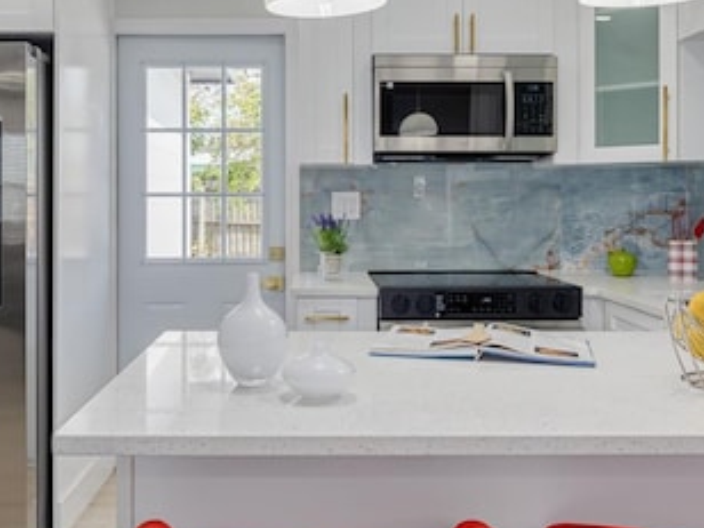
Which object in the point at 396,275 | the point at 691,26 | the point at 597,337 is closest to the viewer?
the point at 597,337

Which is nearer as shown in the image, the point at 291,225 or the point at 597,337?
the point at 597,337

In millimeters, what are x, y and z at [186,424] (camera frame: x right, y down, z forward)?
(-256, 244, 1301)

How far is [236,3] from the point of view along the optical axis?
3733 millimetres

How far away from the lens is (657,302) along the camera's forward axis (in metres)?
2.90

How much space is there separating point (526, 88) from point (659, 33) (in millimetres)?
555

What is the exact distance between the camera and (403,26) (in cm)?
351

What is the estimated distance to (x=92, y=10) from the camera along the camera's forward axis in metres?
3.37

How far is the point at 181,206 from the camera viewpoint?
12.6 feet

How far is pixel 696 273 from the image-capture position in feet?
12.1

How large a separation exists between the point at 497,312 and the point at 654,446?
6.73 ft

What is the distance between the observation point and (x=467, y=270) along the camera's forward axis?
393cm

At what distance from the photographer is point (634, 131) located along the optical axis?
3440 millimetres

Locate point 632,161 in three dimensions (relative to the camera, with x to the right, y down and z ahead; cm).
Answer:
(114, -43, 344)

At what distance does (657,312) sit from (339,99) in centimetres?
155

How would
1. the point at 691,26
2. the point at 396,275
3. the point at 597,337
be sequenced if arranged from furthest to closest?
the point at 396,275
the point at 691,26
the point at 597,337

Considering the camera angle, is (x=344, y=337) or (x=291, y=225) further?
(x=291, y=225)

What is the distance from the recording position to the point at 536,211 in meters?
3.95

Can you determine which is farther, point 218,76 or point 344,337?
point 218,76

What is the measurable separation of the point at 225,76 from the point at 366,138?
0.78 metres

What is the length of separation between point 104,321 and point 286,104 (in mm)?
1248

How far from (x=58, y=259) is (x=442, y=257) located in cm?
175

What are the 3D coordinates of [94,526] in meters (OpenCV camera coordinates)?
(-0.97, 0.99, 3.21)
